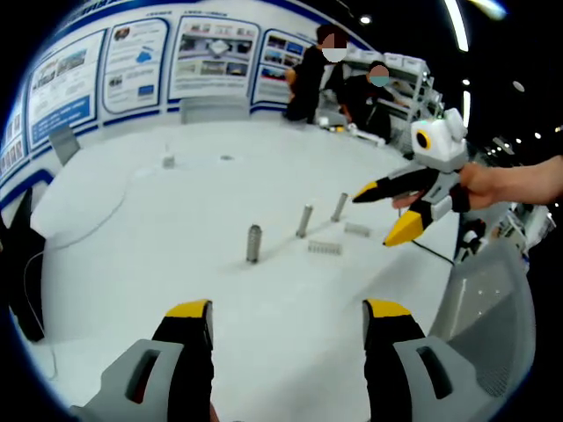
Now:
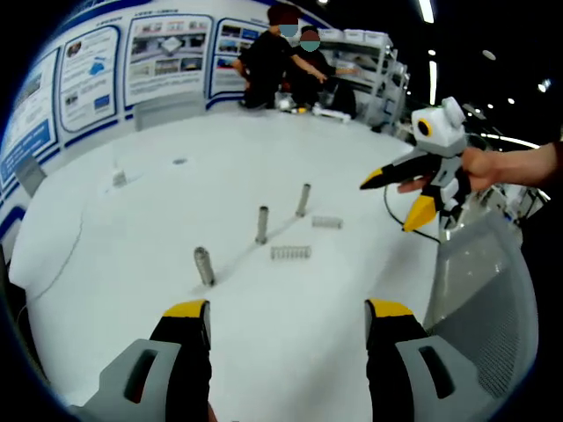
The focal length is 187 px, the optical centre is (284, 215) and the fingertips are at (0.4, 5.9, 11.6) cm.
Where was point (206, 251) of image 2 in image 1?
[260, 230]
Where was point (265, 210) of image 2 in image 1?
[308, 209]
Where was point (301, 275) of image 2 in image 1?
[332, 269]
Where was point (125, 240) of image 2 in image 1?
[171, 214]
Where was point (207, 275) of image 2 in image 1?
[253, 252]
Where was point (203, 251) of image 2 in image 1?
[259, 228]
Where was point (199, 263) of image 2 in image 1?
[252, 237]
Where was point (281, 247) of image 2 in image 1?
[318, 242]
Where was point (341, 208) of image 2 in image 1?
[370, 220]
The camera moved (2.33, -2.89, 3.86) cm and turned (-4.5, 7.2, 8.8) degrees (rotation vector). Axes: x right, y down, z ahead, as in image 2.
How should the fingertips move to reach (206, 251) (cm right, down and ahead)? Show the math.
Match in image 1: (260, 230)
Lens distortion: too large to triangulate
Depth ≈ 16.5 cm
Right of the camera ≈ -7.5 cm
Down from the camera ≈ 3.5 cm
Offset = (right, down, depth) - fingertips = (-7.5, 3.5, 16.5) - (0.4, 5.9, 11.6) = (-7.9, -2.4, 4.9) cm
Between the fingers? no
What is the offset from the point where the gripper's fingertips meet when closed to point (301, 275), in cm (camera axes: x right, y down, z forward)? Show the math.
Match in image 1: (332, 269)
Lens distortion: small
Corrected for the turn = (332, 269) rotated by (4.5, -7.2, -8.8) degrees = (313, 246)
Shift in y = 246 - 275 = -29 px
Pixels from centre = 246 - 215 = 31 px
Depth = (focal length * move down - pixels from centre * move ahead) / shift = (187 * (-2.89) - 31 * 3.86) / (-29) = (-540.43 - 119.66) / (-29) = -660.09 / (-29) = 22.8 cm
Right of the camera ≈ 2.1 cm
Down from the camera ≈ 7.6 cm
Offset = (right, down, depth) - fingertips = (2.1, 7.6, 22.8) - (0.4, 5.9, 11.6) = (1.7, 1.7, 11.2) cm
Between the fingers? no
